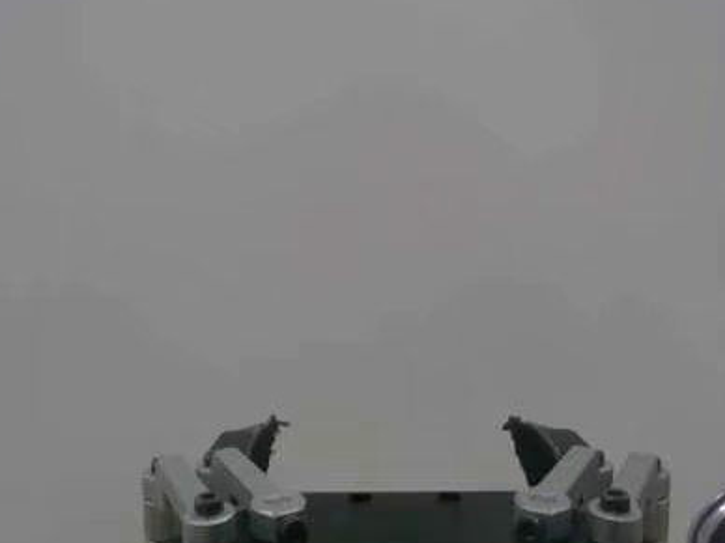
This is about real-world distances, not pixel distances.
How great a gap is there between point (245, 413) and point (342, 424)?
100mm

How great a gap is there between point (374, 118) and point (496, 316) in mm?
246

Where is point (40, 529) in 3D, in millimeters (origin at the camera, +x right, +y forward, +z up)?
(-323, 603, -258)

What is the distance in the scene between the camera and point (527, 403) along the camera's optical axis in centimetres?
64.2

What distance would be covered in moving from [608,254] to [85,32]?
1.960 feet

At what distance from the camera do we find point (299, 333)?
0.64 metres

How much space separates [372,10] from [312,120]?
0.450 ft

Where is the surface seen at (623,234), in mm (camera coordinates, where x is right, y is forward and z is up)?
(284, 671, 40)

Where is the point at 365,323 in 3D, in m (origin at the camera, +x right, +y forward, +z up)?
(0.003, 0.640, -0.055)

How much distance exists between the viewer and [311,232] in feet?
2.11

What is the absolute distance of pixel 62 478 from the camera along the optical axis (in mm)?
610

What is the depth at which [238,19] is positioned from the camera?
0.65 meters

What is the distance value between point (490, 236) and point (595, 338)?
0.517 ft

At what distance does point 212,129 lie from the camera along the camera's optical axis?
2.103 feet

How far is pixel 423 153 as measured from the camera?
2.162 feet

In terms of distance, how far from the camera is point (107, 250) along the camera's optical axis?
62.5 centimetres

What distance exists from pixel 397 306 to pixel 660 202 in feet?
1.03

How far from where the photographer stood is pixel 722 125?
685 mm
